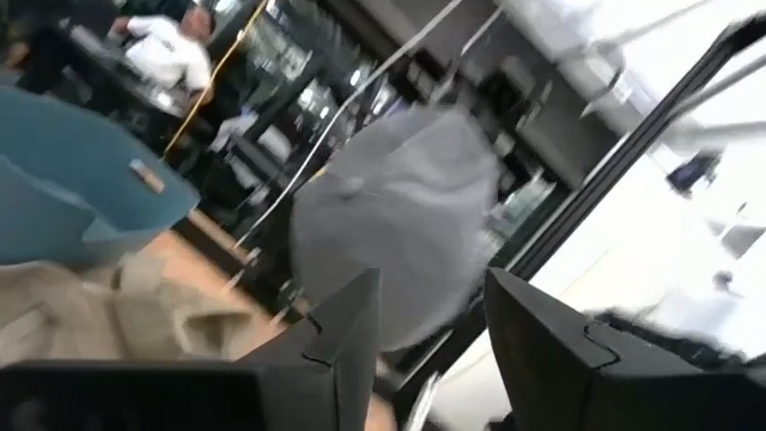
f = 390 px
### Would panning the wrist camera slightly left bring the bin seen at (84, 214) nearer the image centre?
yes

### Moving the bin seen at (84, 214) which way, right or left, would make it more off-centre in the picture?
left

